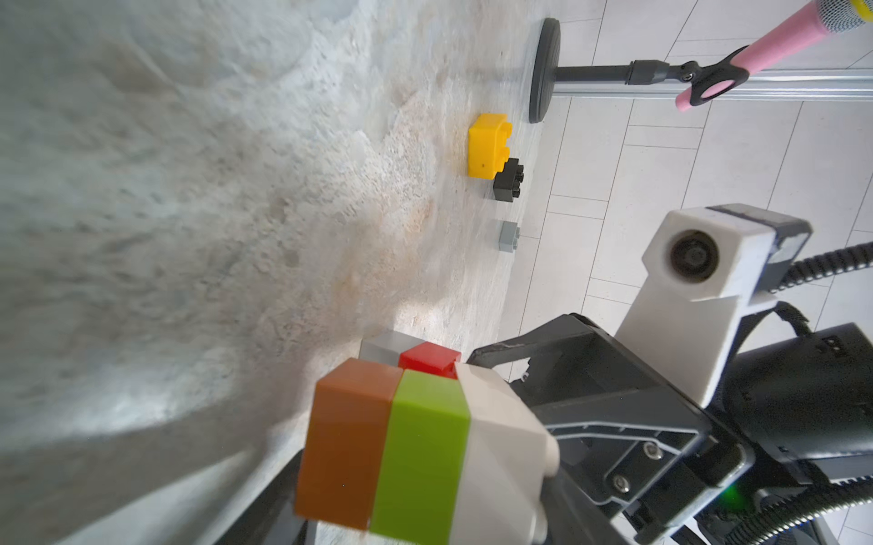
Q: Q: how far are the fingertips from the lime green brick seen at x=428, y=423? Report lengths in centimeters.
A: 3.7
